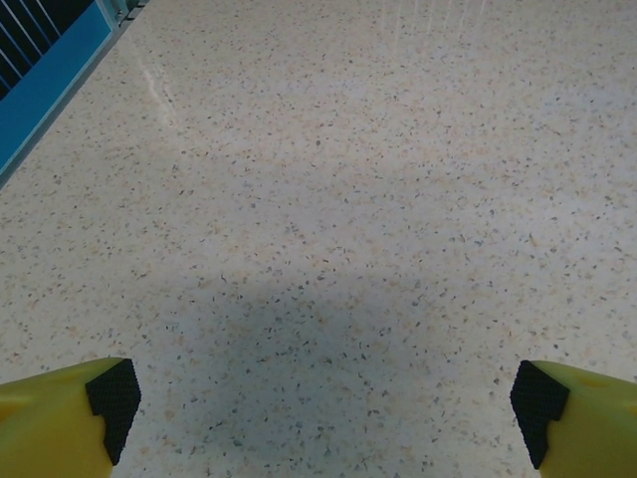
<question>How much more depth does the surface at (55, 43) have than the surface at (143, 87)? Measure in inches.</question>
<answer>around 2.8 inches</answer>
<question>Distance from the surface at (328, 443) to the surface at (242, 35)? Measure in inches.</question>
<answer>around 14.2 inches</answer>
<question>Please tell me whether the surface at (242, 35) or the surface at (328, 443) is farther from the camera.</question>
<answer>the surface at (242, 35)</answer>
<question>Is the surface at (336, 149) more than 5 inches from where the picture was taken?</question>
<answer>yes</answer>
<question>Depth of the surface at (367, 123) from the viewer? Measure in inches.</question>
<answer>around 11.4 inches</answer>
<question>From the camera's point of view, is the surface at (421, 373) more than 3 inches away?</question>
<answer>yes</answer>
